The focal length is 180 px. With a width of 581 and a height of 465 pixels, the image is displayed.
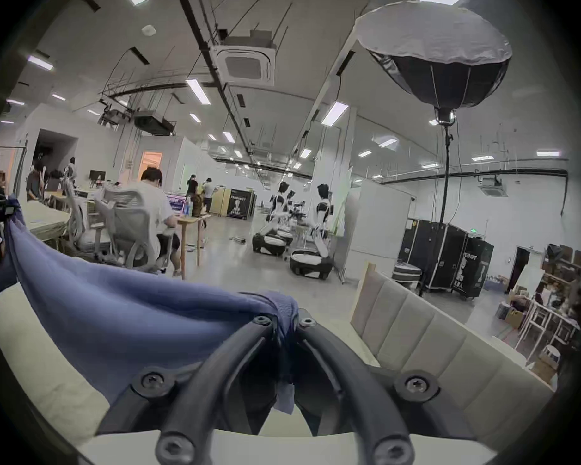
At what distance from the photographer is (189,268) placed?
2235 millimetres

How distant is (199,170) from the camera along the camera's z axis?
659.1 cm

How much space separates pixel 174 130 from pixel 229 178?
337.7 centimetres

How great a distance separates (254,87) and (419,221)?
6515mm

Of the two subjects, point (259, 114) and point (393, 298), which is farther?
point (259, 114)

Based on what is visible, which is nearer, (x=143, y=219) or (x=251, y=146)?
(x=143, y=219)

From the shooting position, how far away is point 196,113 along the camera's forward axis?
590.9cm

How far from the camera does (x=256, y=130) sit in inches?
279.20

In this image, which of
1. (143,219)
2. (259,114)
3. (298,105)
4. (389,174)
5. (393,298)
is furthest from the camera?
(389,174)

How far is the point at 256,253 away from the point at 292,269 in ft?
3.253

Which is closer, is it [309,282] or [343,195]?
[309,282]

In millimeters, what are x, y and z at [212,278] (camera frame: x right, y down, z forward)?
(-999, 593, 2135)

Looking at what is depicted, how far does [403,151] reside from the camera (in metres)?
6.316

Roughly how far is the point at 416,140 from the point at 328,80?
4927 mm

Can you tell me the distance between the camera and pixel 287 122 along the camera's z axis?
21.903 ft

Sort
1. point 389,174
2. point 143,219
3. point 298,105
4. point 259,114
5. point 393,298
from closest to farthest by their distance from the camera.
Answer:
point 393,298 < point 143,219 < point 298,105 < point 259,114 < point 389,174

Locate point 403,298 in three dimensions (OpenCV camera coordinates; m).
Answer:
(0.463, 0.270, 0.610)

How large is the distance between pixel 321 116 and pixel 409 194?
4835 millimetres

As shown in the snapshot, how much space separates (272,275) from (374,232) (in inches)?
72.01

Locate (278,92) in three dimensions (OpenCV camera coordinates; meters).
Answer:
(-0.387, -4.804, 4.951)

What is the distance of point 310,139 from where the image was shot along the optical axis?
21.070 feet

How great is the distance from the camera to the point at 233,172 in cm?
734.4

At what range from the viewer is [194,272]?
2.155 m
